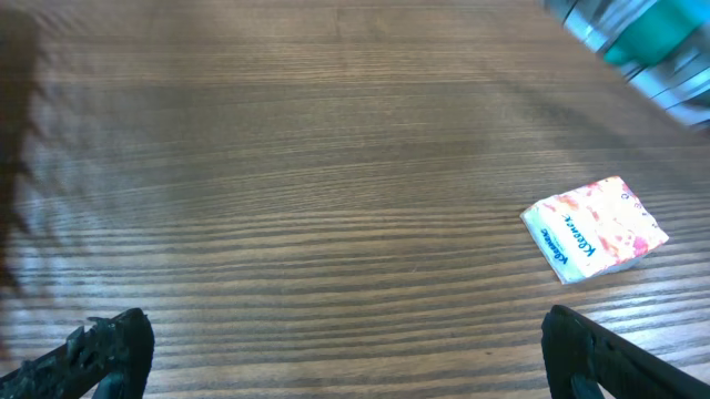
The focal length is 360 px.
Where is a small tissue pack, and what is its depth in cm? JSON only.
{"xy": [595, 231], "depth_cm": 23.0}
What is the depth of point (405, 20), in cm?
35.4
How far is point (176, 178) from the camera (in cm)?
24.1
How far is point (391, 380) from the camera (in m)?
0.20
